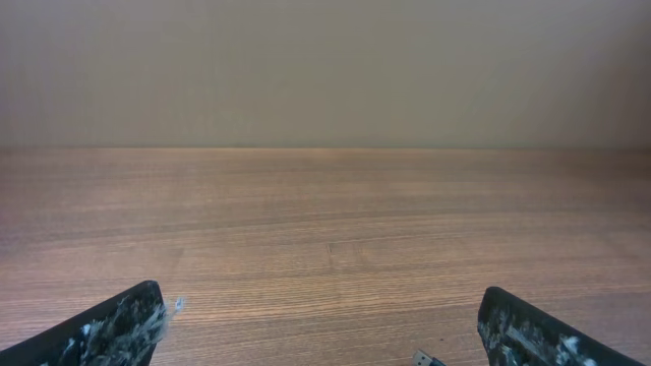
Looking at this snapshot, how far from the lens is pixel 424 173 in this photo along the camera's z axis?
0.574m

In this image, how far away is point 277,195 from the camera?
47.7 cm

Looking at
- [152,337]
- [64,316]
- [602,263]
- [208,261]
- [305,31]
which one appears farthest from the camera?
[305,31]

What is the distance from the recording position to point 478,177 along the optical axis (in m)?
0.573

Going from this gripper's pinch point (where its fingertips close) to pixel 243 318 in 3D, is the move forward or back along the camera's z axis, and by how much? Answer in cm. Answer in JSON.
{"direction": "forward", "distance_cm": 19.7}

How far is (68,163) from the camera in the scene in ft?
1.682

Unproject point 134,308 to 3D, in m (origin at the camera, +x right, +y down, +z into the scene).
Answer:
(-0.047, 0.031, 0.081)

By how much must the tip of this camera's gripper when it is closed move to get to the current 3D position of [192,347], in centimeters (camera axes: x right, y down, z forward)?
(-10.7, 9.9, 17.0)

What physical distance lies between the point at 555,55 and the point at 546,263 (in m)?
0.460

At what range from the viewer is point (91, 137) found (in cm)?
56.8

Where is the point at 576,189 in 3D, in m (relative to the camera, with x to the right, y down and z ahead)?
(0.429, 0.010, 0.560)

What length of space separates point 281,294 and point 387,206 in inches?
8.36

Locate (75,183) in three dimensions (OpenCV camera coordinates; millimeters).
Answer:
(-357, -1, 465)

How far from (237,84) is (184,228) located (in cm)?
28.3

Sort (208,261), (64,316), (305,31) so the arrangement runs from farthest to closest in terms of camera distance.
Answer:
(305,31) > (208,261) > (64,316)

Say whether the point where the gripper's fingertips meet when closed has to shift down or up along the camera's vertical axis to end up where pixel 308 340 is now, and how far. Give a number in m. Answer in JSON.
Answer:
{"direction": "down", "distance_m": 0.099}

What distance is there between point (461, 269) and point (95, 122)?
2.005ft

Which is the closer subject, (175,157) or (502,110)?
(175,157)

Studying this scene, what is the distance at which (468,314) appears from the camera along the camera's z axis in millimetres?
314

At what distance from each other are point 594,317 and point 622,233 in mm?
208

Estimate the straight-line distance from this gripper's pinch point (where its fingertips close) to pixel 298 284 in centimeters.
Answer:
24.8

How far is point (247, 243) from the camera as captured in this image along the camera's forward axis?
38.1cm

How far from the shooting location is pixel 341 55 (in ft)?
1.878

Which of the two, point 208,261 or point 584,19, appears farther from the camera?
point 584,19

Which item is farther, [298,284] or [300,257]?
[300,257]

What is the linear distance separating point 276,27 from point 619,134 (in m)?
0.797

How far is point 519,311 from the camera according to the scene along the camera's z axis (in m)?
0.078
